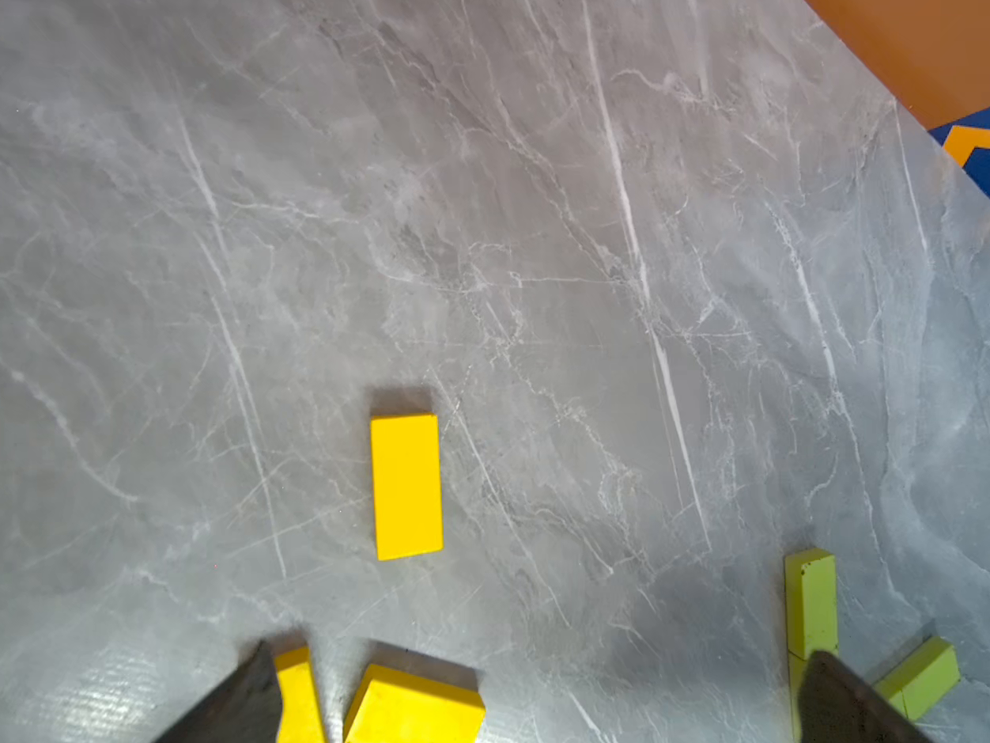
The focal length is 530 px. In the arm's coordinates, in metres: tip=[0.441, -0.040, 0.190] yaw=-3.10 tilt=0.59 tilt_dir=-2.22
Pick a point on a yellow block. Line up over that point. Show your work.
Yellow block: pixel (405, 440)
Where the gripper would land: (407, 491)
Error right in the picture ≈ -0.001 m
Error up in the picture ≈ 0.022 m
Picture right, in the arm's axes = (cos(yaw), sin(yaw)) = (cos(-3.10), sin(-3.10)) = (-0.999, -0.042)
Picture up, in the arm's axes = (-sin(yaw), cos(yaw)) = (0.042, -0.999)
Move = error right * picture right + error up * picture up = -0.001 * (-0.999, -0.042) + 0.022 * (0.042, -0.999) = (0.002, -0.022) m
New position = tip + move = (0.441, -0.040) + (0.002, -0.022) = (0.443, -0.062) m
Length of the move = sqrt(0.002^2 + (-0.022)^2) = 0.022 m
Lined up before moving (within 0.02 m)? 0.022 >= 0.02, so no
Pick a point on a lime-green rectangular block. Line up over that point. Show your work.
Lime-green rectangular block: pixel (810, 565)
Where the gripper would land: (407, 491)
Error right in the picture ≈ 0.251 m
Error up in the picture ≈ -0.068 m
Picture right, in the arm's axes = (cos(yaw), sin(yaw)) = (cos(-3.10), sin(-3.10)) = (-0.999, -0.042)
Picture up, in the arm's axes = (-sin(yaw), cos(yaw)) = (0.042, -0.999)
Move = error right * picture right + error up * picture up = 0.251 * (-0.999, -0.042) + (-0.068) * (0.042, -0.999) = (-0.254, 0.057) m
New position = tip + move = (0.441, -0.040) + (-0.254, 0.057) = (0.187, 0.017) m
Length of the move = sqrt((-0.254)^2 + 0.057^2) = 0.260 m
Lined up before moving (within 0.02 m)? 0.260 >= 0.02, so no
